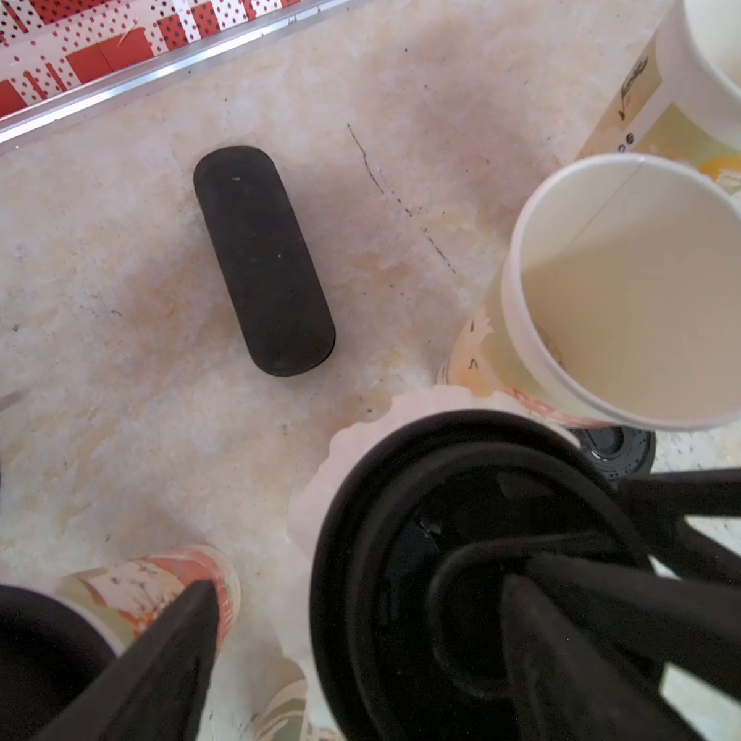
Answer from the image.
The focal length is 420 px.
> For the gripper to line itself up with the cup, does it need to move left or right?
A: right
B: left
A
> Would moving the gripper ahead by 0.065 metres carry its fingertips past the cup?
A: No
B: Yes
A
